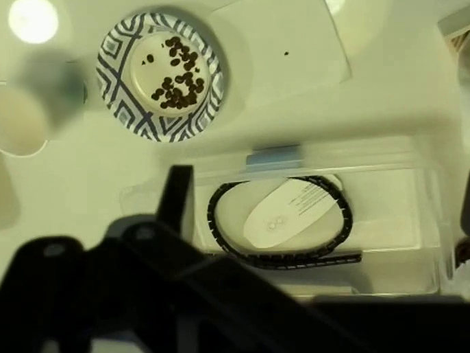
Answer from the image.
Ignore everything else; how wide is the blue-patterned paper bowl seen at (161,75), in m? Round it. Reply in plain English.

That'd be about 0.15 m.

